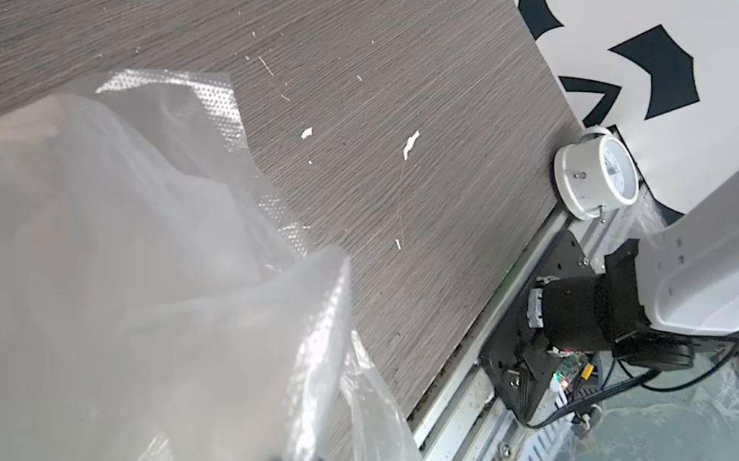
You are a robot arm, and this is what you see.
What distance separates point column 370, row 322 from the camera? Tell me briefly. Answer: 38.7 cm, roughly.
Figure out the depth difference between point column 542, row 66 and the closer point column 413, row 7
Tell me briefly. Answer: About 14.0 cm.
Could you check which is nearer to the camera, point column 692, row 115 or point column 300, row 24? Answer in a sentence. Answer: Pretty sure it's point column 300, row 24.
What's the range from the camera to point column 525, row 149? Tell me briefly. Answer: About 58.0 cm from the camera.
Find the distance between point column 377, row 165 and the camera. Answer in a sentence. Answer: The camera is 42.5 cm from point column 377, row 165.
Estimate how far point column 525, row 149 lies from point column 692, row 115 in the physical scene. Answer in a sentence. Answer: The distance is about 24.4 cm.
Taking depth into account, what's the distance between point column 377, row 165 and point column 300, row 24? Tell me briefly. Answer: ~12.5 cm
